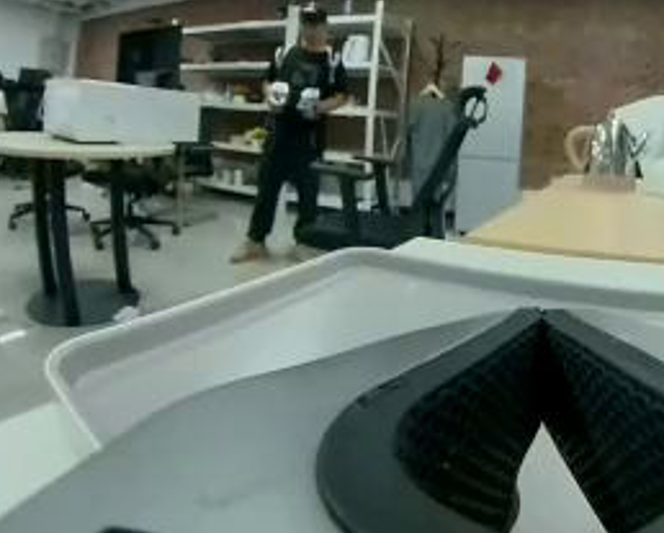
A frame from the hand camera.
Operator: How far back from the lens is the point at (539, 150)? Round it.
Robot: 119 inches.
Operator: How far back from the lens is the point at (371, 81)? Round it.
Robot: 120 inches.
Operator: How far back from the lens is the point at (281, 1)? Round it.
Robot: 161 inches.
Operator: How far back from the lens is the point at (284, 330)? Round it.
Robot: 11 inches.
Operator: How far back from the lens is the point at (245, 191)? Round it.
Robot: 168 inches.
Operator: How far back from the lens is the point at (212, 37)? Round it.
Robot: 170 inches.
